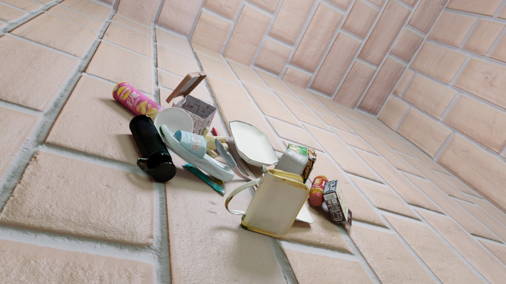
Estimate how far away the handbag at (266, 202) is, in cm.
87.6
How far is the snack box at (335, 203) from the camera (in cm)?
114.9
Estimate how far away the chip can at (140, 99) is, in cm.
118.3
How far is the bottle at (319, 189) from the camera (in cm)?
121.6
